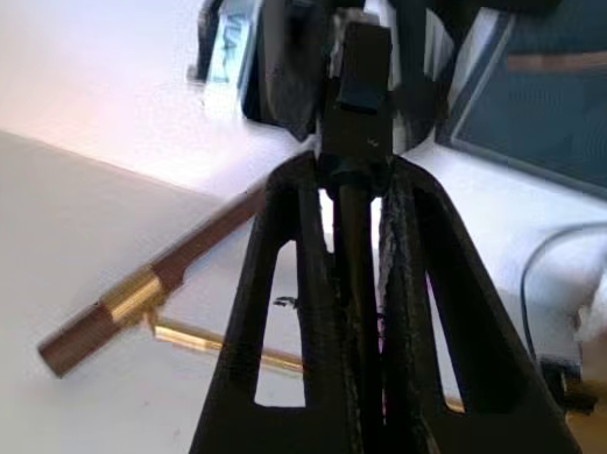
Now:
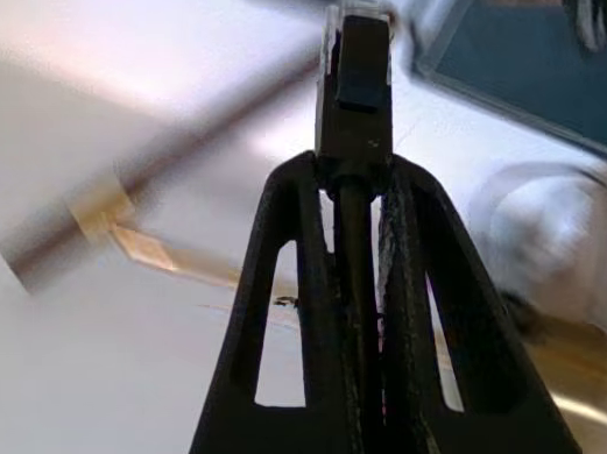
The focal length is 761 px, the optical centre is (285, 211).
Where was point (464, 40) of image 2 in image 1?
[490, 106]
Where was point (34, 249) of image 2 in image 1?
[69, 344]
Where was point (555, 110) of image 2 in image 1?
[592, 170]
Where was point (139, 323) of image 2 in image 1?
[173, 408]
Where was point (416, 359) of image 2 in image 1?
on the gripper
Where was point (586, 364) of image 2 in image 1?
out of view
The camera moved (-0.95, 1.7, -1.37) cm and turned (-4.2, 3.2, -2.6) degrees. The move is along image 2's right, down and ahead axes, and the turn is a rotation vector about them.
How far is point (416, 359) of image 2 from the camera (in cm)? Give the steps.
In image 1: it moves with the camera, so can't triangulate
Depth by eye ≈ 8.5 cm
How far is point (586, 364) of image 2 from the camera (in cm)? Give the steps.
In image 1: out of view, so can't triangulate
Depth by eye ≈ 61.9 cm
